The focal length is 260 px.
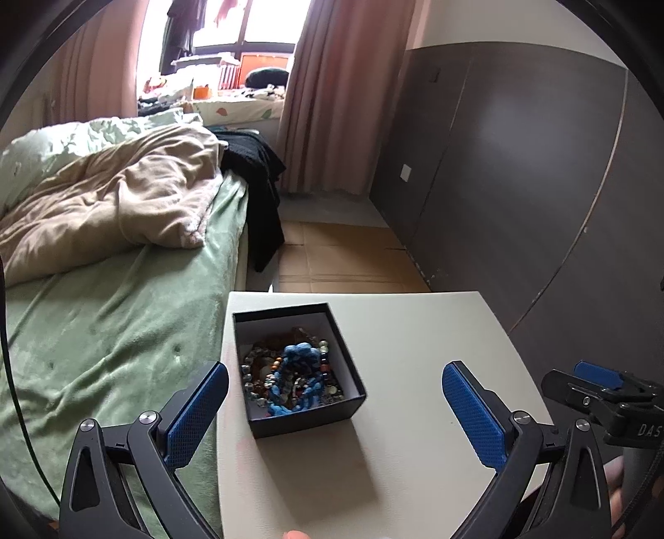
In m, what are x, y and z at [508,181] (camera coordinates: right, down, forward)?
(0.588, -0.359, 0.656)

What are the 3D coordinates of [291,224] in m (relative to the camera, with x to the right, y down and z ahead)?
(-0.235, -0.357, 1.372)

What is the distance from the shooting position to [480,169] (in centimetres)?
77.4

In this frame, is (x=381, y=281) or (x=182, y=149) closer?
(x=182, y=149)

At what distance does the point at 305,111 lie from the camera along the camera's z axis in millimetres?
1218

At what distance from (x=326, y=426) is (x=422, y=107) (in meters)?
1.46

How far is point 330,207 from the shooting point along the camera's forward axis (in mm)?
1582

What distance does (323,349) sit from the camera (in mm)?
249

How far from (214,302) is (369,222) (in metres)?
1.33

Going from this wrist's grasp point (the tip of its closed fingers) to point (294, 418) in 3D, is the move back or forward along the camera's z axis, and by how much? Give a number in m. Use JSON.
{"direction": "forward", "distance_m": 0.057}

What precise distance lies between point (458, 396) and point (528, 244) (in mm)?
778

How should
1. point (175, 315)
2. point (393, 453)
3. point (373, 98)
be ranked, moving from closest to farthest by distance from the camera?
point (393, 453) < point (175, 315) < point (373, 98)

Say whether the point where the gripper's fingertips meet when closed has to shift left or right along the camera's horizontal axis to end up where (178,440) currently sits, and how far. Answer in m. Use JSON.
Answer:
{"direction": "left", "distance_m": 0.049}

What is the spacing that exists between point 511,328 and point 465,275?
0.30m

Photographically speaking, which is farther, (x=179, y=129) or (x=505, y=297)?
(x=505, y=297)

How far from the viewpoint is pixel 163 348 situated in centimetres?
25.0

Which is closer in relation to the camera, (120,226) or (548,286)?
(120,226)

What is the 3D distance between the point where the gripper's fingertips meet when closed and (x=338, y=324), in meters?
0.21

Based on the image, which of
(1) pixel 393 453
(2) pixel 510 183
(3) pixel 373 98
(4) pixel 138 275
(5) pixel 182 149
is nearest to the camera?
(1) pixel 393 453

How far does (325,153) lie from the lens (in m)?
1.46

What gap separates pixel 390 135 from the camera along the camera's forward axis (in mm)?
1418

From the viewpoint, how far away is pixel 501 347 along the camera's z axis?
0.34 m

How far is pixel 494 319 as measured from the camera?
1.282ft

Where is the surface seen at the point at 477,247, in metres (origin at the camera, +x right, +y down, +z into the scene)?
(0.534, -0.154, 0.841)

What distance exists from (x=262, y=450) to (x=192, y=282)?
257mm

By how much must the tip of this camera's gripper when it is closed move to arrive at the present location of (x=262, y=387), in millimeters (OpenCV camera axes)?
(-68, 61, 96)

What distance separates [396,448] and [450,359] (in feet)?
0.50
